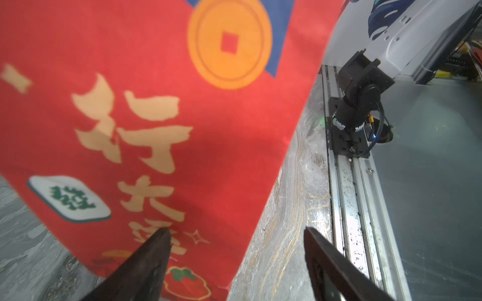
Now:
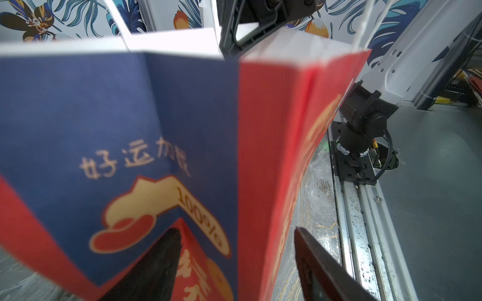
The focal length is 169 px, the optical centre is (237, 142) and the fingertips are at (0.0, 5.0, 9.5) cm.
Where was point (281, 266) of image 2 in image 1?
[273, 232]
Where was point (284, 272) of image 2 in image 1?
[277, 238]
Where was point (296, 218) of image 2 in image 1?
[290, 190]
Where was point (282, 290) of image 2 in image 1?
[274, 253]
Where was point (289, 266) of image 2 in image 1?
[282, 232]
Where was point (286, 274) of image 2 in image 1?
[278, 239]
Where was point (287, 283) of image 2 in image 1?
[280, 248]
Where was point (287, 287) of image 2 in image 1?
[280, 251]
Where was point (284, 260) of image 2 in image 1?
[277, 228]
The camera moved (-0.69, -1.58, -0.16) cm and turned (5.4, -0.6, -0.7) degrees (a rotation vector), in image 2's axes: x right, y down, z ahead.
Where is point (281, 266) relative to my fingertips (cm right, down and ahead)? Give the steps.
Match in image 1: (273, 232)
Lens distortion: small, but non-square pixels can throw off triangulation
Estimated depth ≈ 26.4 cm
Right of the camera ≈ 6.8 cm
Down from the camera ≈ 18.2 cm
Offset = (right, down, depth) - fingertips = (6.8, 18.2, 26.4) - (0.0, 5.0, 9.5) = (6.8, 13.2, 16.9) cm
If I closed now, would that point be between the fingertips? no
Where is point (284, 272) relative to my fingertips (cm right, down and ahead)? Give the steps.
Match in image 1: (277, 238)
Lens distortion: small, but non-square pixels can throw off triangulation
Estimated depth ≈ 25.8 cm
Right of the camera ≈ 7.3 cm
Down from the camera ≈ 18.7 cm
Offset = (right, down, depth) - fingertips = (7.3, 18.7, 25.8) - (0.0, 5.0, 9.5) = (7.3, 13.7, 16.3) cm
If I closed now, would that point be between the fingertips? no
